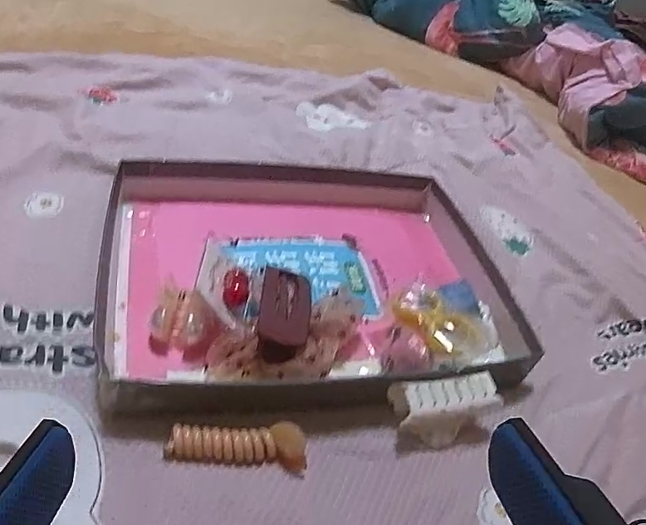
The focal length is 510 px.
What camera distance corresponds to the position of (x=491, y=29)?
1.094 metres

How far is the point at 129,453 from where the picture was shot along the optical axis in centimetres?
25.7

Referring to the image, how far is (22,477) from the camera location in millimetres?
79

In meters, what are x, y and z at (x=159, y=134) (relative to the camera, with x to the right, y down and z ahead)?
(-0.169, -0.135, 0.504)

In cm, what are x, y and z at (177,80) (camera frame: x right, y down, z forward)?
(-18.4, -23.6, 61.2)

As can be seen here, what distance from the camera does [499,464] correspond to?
10.8 cm

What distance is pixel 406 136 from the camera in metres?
0.641

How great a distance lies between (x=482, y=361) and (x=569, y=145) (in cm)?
70.3

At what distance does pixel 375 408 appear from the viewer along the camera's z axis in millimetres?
325

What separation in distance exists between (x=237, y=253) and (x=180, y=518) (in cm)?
22.1

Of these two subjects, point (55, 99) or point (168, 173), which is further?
point (55, 99)

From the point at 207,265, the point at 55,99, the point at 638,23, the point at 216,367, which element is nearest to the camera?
the point at 216,367

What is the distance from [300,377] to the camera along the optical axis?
296 mm

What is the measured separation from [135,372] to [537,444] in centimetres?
26.1

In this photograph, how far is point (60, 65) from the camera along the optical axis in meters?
0.594

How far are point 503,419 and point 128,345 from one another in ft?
0.872

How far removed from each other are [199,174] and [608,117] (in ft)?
2.564

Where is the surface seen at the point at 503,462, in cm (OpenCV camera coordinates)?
(4.2, 4.5, 10.5)

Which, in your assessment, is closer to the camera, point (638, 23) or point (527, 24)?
point (527, 24)

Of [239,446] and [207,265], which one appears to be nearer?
[239,446]

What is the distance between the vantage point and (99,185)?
16.96 inches

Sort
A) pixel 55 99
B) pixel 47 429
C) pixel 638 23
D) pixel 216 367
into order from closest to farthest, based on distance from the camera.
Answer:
pixel 47 429 < pixel 216 367 < pixel 55 99 < pixel 638 23

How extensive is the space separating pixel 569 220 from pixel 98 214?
0.520 metres
